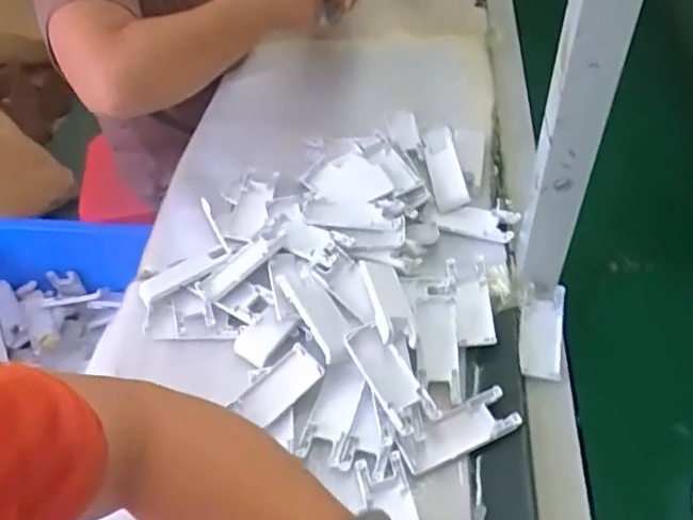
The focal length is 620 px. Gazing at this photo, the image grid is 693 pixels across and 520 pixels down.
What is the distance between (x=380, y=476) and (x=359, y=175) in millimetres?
337

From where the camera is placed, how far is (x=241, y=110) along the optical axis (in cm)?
97.1

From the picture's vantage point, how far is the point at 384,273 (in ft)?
2.046

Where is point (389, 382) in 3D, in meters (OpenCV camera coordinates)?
(0.038, 0.107, 0.541)

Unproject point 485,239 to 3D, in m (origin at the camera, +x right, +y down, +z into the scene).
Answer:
(0.152, -0.023, 0.672)

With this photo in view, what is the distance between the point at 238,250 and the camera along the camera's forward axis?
647 mm

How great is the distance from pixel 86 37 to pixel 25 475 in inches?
19.77

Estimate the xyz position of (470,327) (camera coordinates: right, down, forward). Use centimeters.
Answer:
(11.9, 6.5, 59.2)

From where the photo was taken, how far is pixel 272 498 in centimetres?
28.6

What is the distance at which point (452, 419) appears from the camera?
1.780 ft

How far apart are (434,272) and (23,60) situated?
1624mm

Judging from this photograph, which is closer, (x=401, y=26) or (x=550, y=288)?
(x=550, y=288)

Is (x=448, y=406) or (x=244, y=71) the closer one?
(x=448, y=406)

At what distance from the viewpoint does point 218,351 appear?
0.607m

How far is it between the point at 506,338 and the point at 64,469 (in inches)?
17.38

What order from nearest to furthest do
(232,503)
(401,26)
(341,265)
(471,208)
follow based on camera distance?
(232,503), (341,265), (471,208), (401,26)

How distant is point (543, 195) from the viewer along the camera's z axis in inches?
21.51

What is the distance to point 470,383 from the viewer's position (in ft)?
1.865

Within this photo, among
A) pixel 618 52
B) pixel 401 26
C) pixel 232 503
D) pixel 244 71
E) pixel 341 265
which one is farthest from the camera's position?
pixel 401 26

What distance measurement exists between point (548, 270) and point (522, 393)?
0.132 meters

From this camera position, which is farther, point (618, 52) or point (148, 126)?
point (148, 126)

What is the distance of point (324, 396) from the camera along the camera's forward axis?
558 millimetres

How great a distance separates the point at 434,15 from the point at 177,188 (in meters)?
0.590
